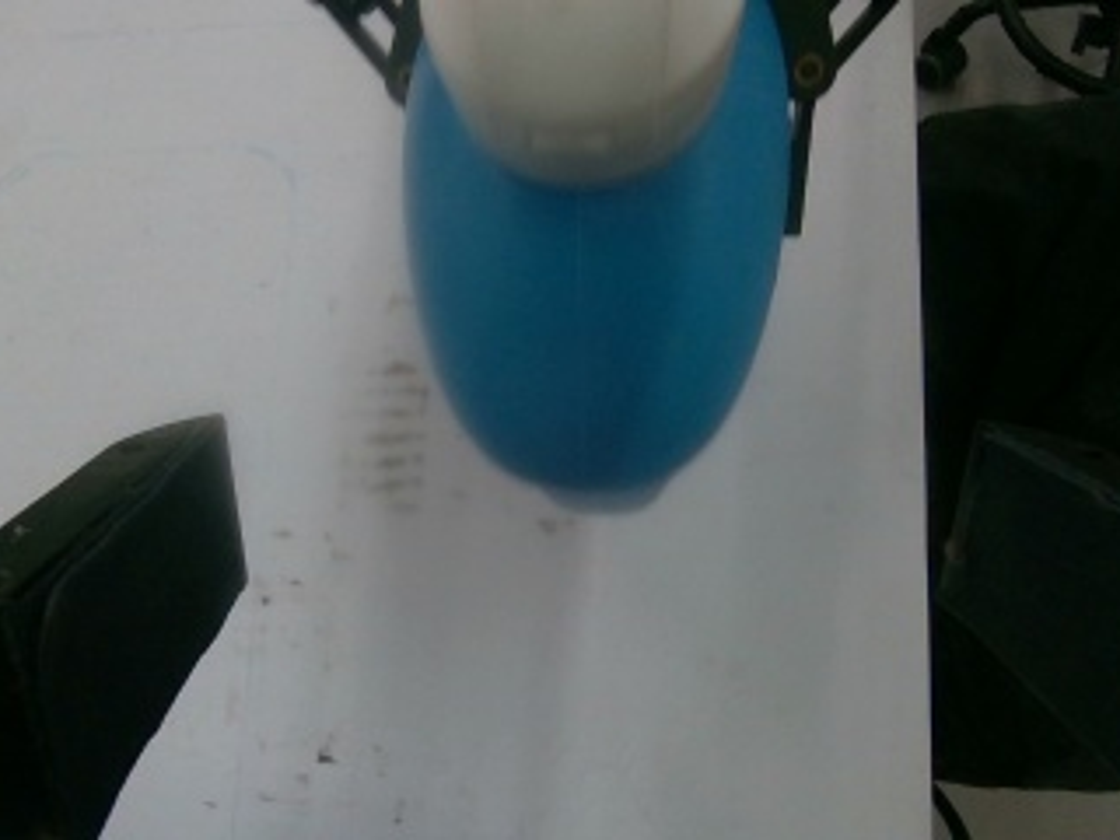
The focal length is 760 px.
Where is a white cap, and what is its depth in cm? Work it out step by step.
Location: (582, 78)
Opposite edges: (453, 92), (715, 92)
Size in the image = 715 - 453 = 262 px
Real size ≈ 2.8 cm
Depth = focal length · real size / size in the image = 760 · 2.8 / 262 = 8.1 cm
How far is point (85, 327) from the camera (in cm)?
39.3
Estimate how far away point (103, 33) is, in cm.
42.3
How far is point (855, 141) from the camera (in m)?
0.358
